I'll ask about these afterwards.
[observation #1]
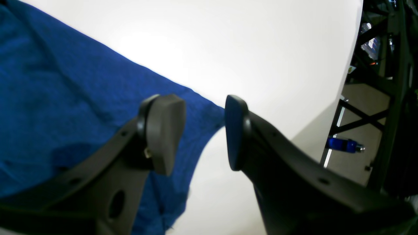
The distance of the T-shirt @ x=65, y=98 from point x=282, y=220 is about 0.19m.
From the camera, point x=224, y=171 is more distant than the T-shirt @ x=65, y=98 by 0.10m.
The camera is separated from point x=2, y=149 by 0.14m.
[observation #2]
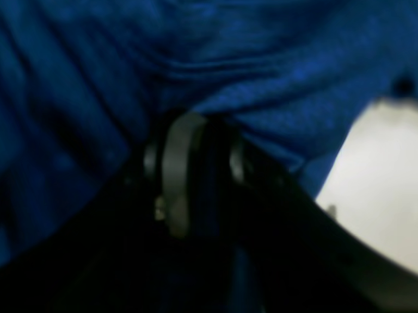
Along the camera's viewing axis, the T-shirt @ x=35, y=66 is 0.11m out.
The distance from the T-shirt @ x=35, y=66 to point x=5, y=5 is 0.02m.
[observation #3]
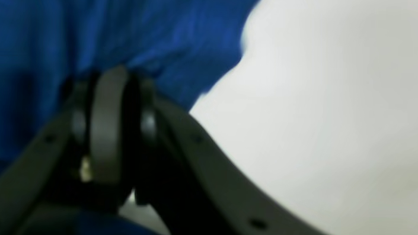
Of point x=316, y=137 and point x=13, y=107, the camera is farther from point x=316, y=137.
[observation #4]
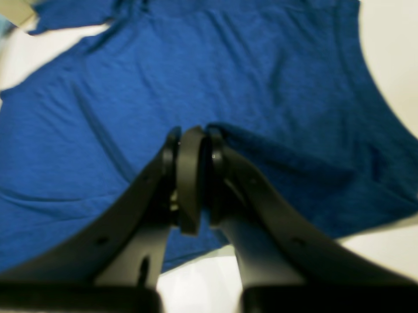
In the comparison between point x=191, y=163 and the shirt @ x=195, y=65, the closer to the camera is point x=191, y=163.
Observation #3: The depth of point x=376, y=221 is 0.22m.
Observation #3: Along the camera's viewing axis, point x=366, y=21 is 0.18m out.
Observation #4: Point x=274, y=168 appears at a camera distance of 0.19m.
